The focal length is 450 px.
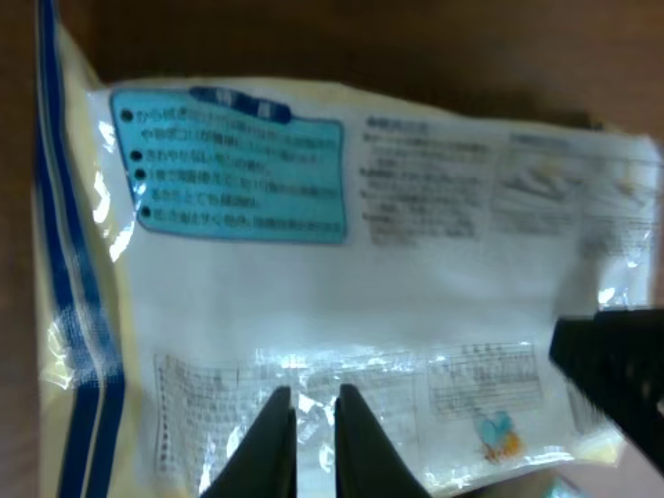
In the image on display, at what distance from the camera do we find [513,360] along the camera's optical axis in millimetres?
169

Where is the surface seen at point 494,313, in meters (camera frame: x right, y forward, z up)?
(0.059, 0.164, -0.023)

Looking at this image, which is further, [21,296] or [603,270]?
[603,270]

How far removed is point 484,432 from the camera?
6.53 inches

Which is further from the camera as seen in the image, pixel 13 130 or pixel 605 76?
pixel 605 76

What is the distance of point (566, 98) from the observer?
0.581 ft

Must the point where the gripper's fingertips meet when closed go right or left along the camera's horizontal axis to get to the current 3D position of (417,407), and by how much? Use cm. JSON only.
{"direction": "right", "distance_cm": 3.3}

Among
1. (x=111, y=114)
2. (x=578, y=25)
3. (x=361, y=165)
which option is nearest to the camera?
(x=111, y=114)

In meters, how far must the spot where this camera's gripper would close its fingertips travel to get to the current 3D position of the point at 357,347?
0.055

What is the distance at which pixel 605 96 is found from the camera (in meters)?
0.184

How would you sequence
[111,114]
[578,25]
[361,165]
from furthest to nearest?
1. [578,25]
2. [361,165]
3. [111,114]

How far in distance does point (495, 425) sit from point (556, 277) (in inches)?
2.35

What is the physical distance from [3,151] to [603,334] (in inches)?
6.89

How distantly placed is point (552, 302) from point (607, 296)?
28mm

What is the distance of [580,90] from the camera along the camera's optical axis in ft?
0.586

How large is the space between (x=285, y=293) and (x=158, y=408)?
5.0cm

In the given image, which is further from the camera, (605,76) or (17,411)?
(605,76)

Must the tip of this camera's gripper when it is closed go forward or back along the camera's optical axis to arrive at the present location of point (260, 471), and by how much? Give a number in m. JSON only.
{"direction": "back", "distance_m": 0.034}

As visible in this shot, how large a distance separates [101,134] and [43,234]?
0.033 metres

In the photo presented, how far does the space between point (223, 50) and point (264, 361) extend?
94 millimetres

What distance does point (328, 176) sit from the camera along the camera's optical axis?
135 millimetres

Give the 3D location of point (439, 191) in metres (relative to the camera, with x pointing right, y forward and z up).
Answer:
(0.035, 0.149, 0.019)

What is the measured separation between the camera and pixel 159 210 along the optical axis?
4.75 inches

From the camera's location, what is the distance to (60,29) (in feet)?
0.374

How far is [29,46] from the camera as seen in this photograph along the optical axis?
113mm

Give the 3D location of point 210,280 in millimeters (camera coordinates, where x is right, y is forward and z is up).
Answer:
(-35, 130, -9)

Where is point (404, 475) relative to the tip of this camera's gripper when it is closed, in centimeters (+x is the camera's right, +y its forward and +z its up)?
(1.3, -3.5, 0.4)
